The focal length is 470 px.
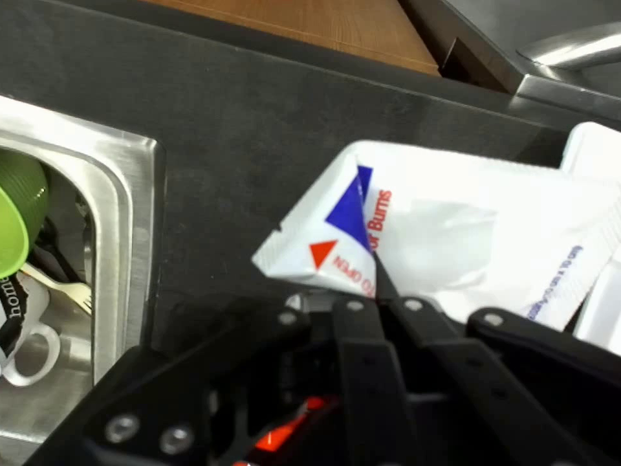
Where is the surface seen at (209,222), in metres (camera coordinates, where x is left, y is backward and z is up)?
(0.065, -0.303, 0.007)

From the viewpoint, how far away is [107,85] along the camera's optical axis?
247 mm

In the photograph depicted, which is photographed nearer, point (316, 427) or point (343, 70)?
point (316, 427)

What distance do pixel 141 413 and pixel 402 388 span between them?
4.8cm

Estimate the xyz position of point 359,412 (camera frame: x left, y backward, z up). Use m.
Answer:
(-0.008, -0.081, -0.030)

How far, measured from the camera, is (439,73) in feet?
1.39

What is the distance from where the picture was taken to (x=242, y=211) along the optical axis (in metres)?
0.30

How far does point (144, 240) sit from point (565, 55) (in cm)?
29.0

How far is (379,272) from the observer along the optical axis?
15.0 cm

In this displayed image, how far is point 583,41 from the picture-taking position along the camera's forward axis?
305 millimetres

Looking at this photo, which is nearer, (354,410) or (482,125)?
(354,410)

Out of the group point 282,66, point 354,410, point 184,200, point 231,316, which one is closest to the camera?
point 354,410

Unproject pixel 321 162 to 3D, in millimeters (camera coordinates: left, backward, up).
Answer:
(-6, -276, 41)

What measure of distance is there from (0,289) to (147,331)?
216 millimetres

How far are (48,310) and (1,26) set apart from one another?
1.283 ft

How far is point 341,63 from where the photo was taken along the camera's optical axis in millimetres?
246

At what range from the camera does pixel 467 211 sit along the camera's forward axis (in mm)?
157

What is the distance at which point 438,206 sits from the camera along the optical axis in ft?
0.52

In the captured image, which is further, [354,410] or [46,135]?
[46,135]

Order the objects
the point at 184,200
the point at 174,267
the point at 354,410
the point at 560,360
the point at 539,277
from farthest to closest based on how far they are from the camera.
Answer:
the point at 174,267 > the point at 184,200 > the point at 539,277 > the point at 560,360 > the point at 354,410

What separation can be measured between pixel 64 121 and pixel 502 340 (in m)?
0.24

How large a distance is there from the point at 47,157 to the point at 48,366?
0.35 metres

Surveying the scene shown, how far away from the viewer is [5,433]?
0.50m
